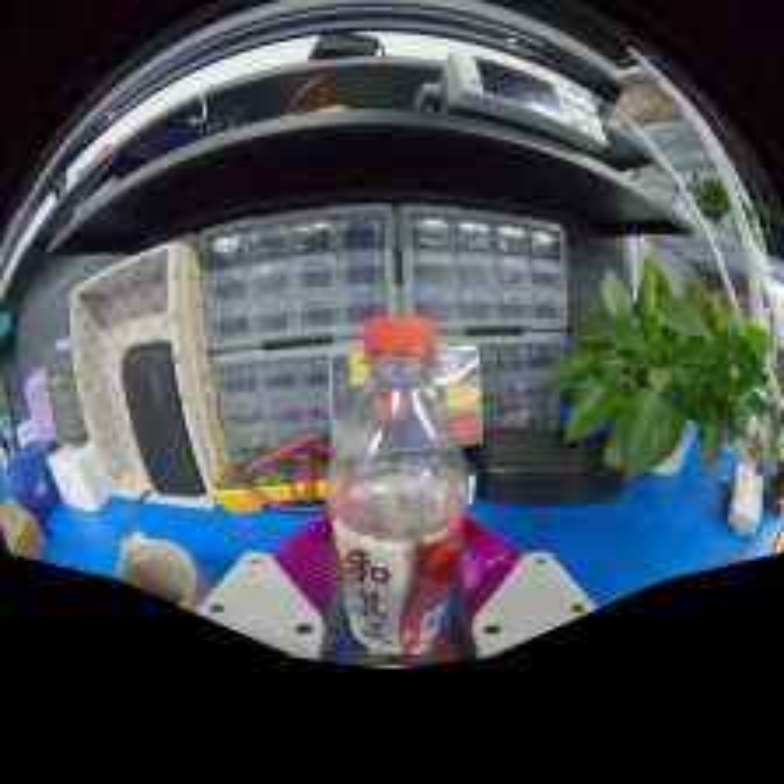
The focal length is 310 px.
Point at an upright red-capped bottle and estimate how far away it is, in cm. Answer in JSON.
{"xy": [397, 491], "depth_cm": 9.3}
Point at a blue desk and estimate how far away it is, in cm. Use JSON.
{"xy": [614, 533], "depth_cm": 25.3}
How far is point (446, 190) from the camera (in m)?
0.464
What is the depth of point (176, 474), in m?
0.325
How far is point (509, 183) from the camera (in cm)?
38.3
